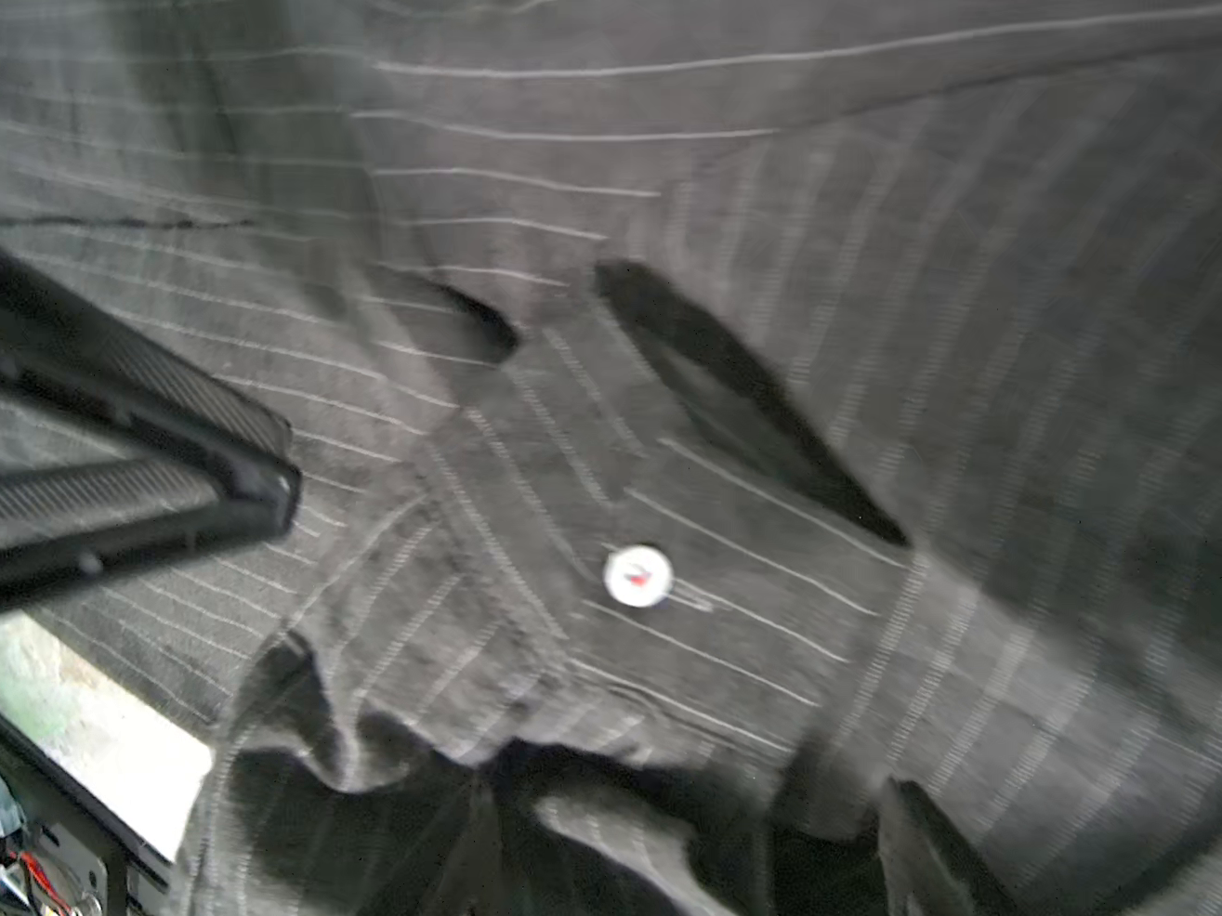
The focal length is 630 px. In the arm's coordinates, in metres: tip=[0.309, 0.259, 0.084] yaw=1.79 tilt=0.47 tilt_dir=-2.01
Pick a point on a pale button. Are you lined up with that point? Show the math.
Pale button: at (636, 576)
Where the gripper would land: (755, 665)
Gap right in the image ≈ -0.022 m
Gap up in the image ≈ 0.020 m
Image right, in the arm's axes = (cos(yaw), sin(yaw)) = (cos(1.79), sin(1.79)) = (-0.217, 0.976)
Image up, in the arm's axes = (-sin(yaw), cos(yaw)) = (-0.976, -0.217)
Move = gap right × image right + gap up × image up = -0.022 × (-0.217, 0.976) + 0.020 × (-0.976, -0.217) = (-0.015, -0.026) m
Target = tip + move = (0.309, 0.259) + (-0.015, -0.026) = (0.294, 0.233) m
Distance to move = √((-0.015)² + (-0.026)²) = 0.030 m
Lined up (within 0.02 m)? 0.030 ≥ 0.02, so no
